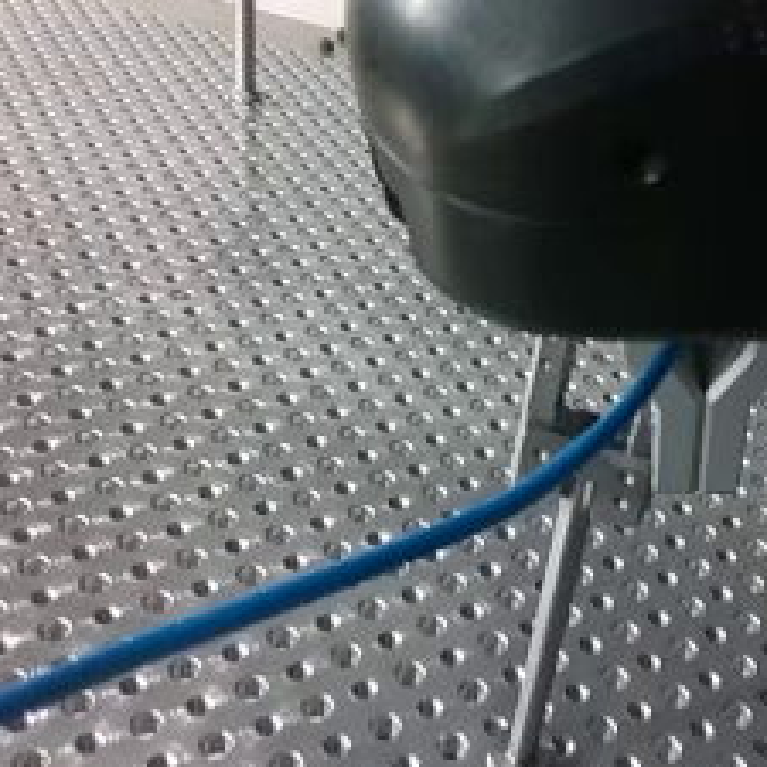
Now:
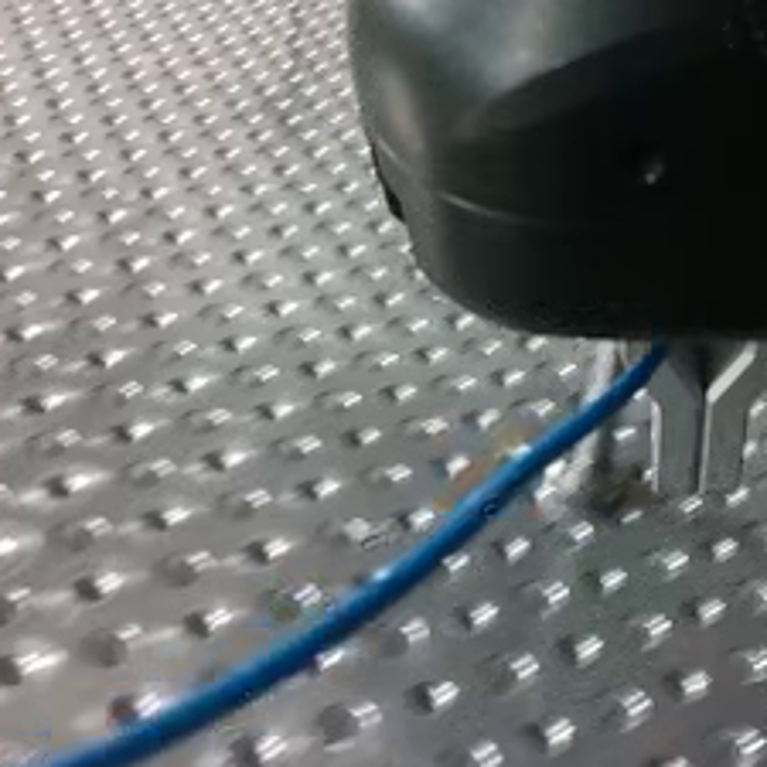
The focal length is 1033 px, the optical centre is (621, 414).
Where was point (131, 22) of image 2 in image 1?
[109, 250]
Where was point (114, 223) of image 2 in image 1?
[123, 522]
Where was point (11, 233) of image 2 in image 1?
[42, 548]
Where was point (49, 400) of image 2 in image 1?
[96, 735]
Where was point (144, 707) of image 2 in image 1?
out of view
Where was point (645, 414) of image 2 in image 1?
[564, 683]
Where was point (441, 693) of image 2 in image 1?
out of view
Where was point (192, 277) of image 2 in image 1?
[193, 579]
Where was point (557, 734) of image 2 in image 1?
out of view
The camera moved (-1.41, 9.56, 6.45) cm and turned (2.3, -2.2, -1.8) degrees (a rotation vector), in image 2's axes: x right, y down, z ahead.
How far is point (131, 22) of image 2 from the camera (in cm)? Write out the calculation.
Match in image 1: (109, 250)
Lens distortion: small
Without the rotation = (109, 250) rotated by (-2.3, 2.2, 1.8) degrees = (165, 280)
Parallax in y = 280 - 22 = 258 px
Pixels from centre = 280 - 414 = -134 px
Depth = (focal length * move down - pixels from centre * move ahead) / parallax = (1033 * 9.56 - (-134) * 6.45) / 258 = (9875.48 - (-864.3)) / 258 = 10739.78 / 258 = 41.6 cm
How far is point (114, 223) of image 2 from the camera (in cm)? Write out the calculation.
Match in image 1: (123, 522)
Lens distortion: small
Without the rotation = (123, 522) rotated by (-2.3, 2.2, 1.8) degrees = (165, 547)
Parallax in y = 547 - 223 = 324 px
Pixels from centre = 547 - 414 = 133 px
Depth = (focal length * move down - pixels from centre * move ahead) / parallax = (1033 * 9.56 - 133 * 6.45) / 324 = (9875.48 - 857.85) / 324 = 9017.63 / 324 = 27.8 cm
